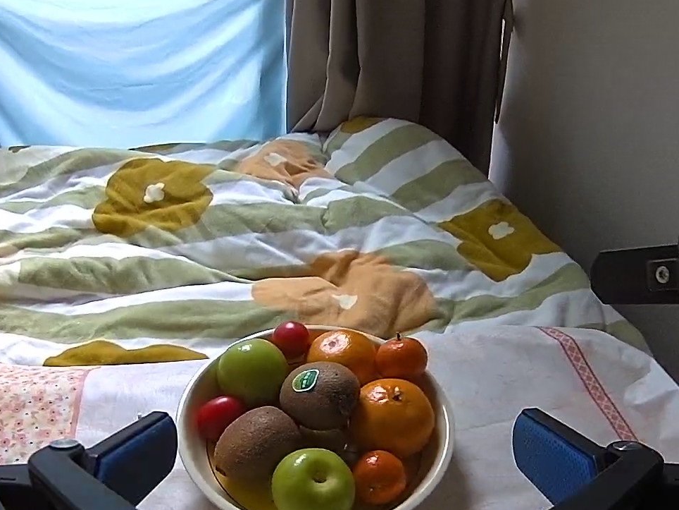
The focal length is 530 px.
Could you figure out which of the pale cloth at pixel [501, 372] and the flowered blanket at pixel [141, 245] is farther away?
The flowered blanket.
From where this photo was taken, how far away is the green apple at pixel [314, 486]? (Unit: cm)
30.1 cm.
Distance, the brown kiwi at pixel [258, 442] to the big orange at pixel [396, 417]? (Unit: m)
0.095 m.
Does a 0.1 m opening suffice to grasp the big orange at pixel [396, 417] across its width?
Yes.
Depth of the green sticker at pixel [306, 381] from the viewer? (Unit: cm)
35.4 cm.
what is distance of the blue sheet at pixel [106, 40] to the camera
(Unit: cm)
128.3 cm.
